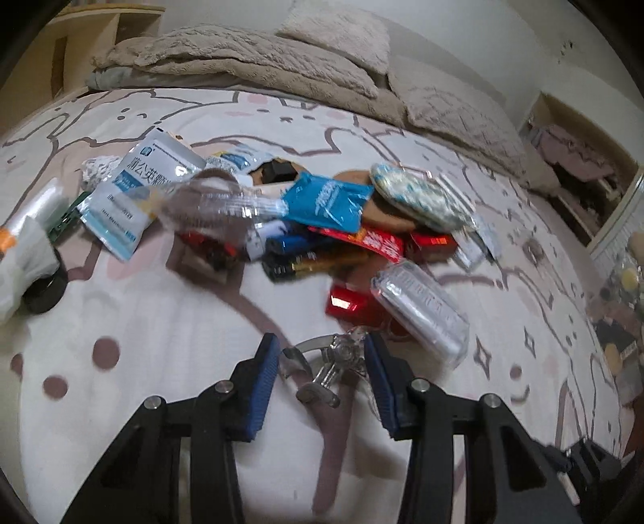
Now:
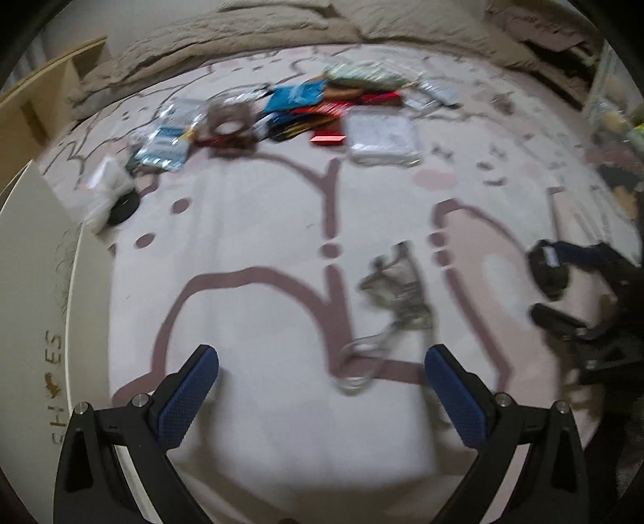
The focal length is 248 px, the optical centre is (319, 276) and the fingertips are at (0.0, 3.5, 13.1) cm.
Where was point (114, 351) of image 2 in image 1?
out of view
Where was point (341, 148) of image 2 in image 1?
[367, 329]
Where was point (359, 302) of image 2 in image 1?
out of view
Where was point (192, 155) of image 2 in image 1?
[148, 240]
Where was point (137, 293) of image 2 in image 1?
[51, 473]
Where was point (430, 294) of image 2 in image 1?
out of view
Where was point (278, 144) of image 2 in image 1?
[275, 285]
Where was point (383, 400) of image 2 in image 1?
out of view
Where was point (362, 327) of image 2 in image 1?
out of view
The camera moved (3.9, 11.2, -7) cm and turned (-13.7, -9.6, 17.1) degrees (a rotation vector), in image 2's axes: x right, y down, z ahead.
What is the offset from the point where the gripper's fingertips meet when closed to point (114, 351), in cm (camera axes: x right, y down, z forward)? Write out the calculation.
Match in image 1: out of view, so can't triangulate
Depth ~ 12.2 cm
Right of the camera ~ -14.2 cm
Down from the camera ~ 5.2 cm
Offset = (right, down, depth) - fingertips = (-14.2, 5.2, 12.2) - (0.0, 3.5, 13.1) = (-14.2, 1.7, -0.9) cm
Between the fingers? no
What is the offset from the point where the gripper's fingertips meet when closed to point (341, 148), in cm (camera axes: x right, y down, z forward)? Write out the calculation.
Match in image 1: (367, 329)
Lens distortion: too large to triangulate
Depth ~ 22.0 cm
Right of the camera ~ 2.1 cm
Down from the camera ~ -12.6 cm
Offset = (right, down, depth) - fingertips = (2.1, -12.6, 22.0) - (0.0, 3.5, 13.1) = (2.1, -16.1, 8.9) cm
Between the fingers? no
